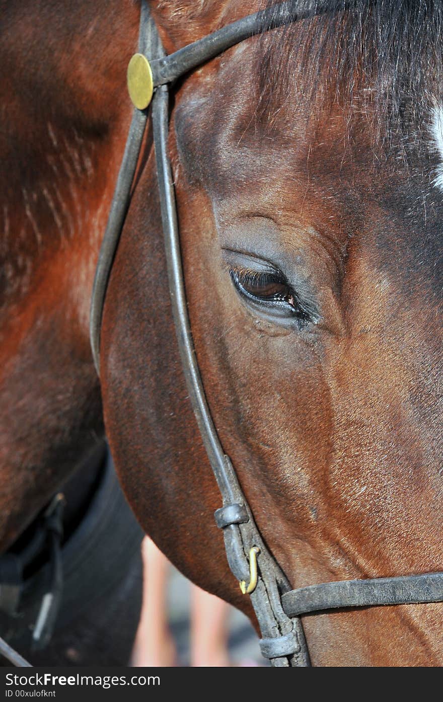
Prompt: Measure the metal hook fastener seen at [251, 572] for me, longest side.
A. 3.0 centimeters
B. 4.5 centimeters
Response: A. 3.0 centimeters

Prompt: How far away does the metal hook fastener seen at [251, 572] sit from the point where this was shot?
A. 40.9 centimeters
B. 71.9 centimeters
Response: B. 71.9 centimeters

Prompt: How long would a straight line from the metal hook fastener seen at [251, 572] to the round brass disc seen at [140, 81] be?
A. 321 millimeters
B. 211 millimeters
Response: A. 321 millimeters

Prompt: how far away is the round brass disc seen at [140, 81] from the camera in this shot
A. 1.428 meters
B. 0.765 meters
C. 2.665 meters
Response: B. 0.765 meters

